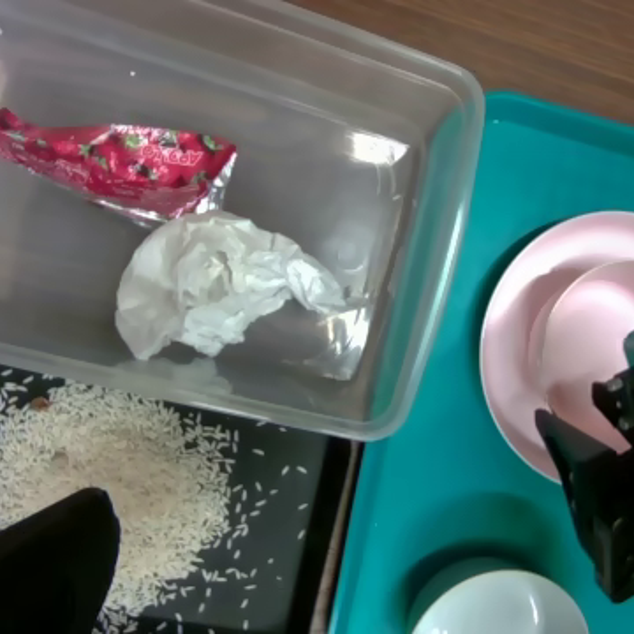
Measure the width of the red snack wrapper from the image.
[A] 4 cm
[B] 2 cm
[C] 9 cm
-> [A]
